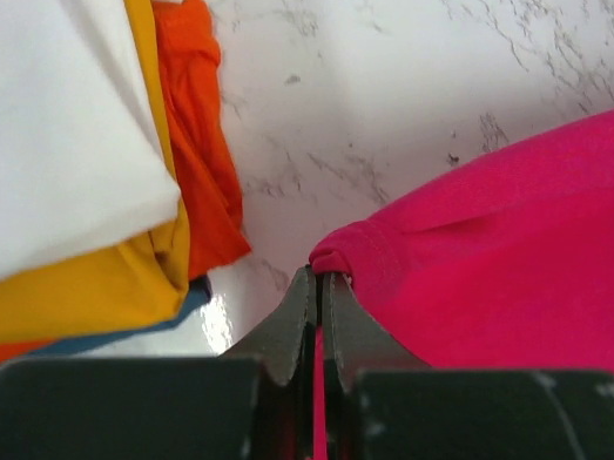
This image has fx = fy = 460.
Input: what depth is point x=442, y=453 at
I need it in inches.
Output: About 1 in.
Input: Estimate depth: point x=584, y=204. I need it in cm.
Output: About 34 cm.
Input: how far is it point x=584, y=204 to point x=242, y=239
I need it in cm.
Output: About 25 cm.
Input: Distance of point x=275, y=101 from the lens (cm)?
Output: About 32 cm.
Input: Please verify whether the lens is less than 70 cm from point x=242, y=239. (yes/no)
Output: Yes.
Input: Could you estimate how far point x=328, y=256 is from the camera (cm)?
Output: About 14 cm.
